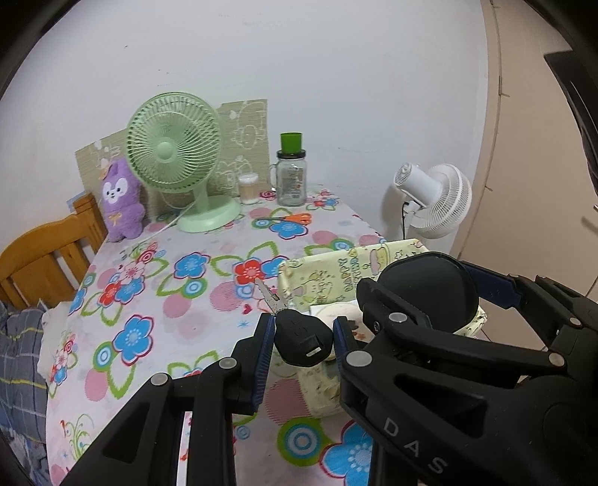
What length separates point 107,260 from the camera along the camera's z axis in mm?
424

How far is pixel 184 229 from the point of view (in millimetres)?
505

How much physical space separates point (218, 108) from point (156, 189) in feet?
0.919

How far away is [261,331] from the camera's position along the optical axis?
0.098m

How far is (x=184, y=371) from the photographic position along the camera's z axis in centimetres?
24.3

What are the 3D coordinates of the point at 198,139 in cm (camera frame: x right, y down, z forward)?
(-18.7, -22.2, 34.6)

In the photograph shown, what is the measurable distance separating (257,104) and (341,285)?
539 millimetres

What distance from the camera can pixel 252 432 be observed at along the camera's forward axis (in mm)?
192

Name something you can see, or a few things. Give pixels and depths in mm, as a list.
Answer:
- black-headed key [303,341]: 114 mm
- desk [179,322]: 304 mm

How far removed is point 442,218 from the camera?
629mm

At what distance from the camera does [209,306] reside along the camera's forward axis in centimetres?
33.0

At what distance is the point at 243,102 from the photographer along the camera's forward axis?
0.499m

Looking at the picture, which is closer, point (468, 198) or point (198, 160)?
point (198, 160)

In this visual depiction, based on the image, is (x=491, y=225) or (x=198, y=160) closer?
(x=198, y=160)

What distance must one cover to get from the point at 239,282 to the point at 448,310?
32.2 cm

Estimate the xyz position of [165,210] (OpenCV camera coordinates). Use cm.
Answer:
(-40.9, -15.4, 59.3)

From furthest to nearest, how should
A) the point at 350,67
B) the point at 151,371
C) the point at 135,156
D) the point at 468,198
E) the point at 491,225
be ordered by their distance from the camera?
the point at 491,225
the point at 468,198
the point at 350,67
the point at 135,156
the point at 151,371

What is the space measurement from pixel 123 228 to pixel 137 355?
0.384 meters
